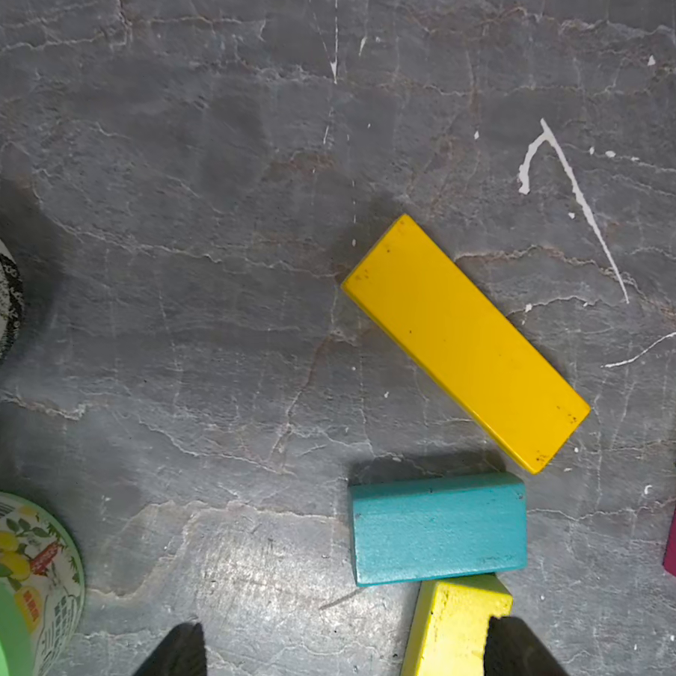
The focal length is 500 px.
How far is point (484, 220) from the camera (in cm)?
18.1
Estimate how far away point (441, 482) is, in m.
0.177
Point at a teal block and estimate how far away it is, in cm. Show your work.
Pixel: (431, 526)
Opposite edges: (353, 536), (525, 520)
Span in pixels = √((525 - 353)² + (536 - 520)²) = 173 px
Physical span ≈ 6.0 cm
Depth = focal length · physical span / span in pixels = 500 · 6.0 / 173 = 17.3 cm
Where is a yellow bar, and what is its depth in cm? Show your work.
Pixel: (410, 289)
Opposite edges: (372, 249), (565, 440)
Span in pixels = √((565 - 372)² + (440 - 249)²) = 272 px
Physical span ≈ 9.1 cm
Depth = focal length · physical span / span in pixels = 500 · 9.1 / 272 = 16.7 cm
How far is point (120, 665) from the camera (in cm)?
17.6
